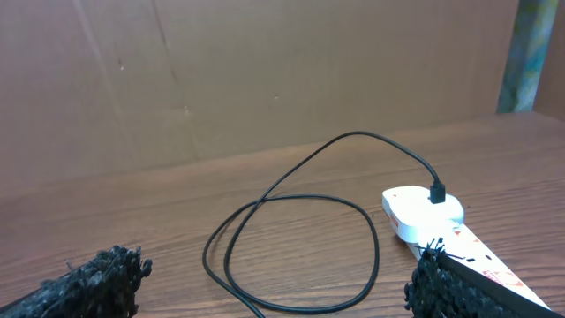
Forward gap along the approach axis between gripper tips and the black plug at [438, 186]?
Around 18.9 cm to go.
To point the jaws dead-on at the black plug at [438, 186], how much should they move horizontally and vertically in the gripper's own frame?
You'd move 16.5 cm right and 8.1 cm down.
